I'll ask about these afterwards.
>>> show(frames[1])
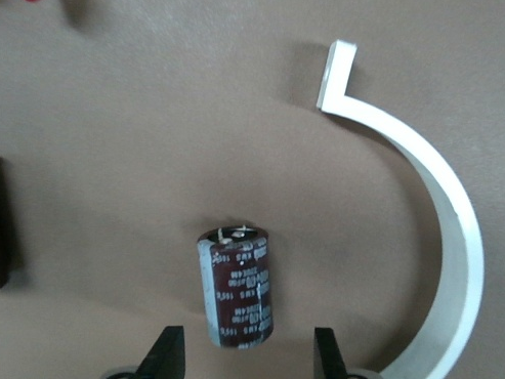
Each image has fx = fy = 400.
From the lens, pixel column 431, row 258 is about 183 millimeters away.
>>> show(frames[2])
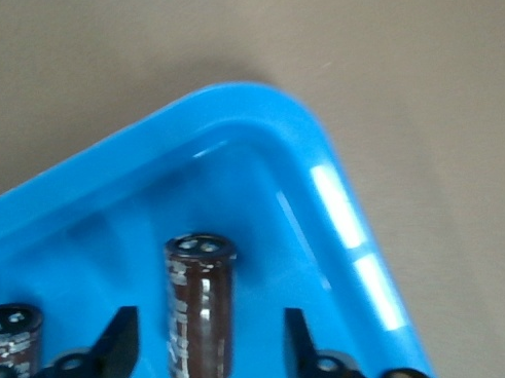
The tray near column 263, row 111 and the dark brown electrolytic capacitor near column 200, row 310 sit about 85 millimeters from each other.
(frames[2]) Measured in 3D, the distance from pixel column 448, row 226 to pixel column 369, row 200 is 40 millimeters.
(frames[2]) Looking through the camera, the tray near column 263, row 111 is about 135 millimeters away.
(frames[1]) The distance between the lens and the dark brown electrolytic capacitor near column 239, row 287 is 161 millimeters.
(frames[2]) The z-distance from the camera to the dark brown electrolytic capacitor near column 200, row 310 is 162 millimeters.
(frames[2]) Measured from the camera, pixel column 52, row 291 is 180 millimeters away.
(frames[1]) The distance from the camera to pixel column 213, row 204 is 184 millimeters.
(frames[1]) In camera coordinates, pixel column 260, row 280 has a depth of 164 millimeters.
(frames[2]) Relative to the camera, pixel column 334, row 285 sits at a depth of 180 millimeters.
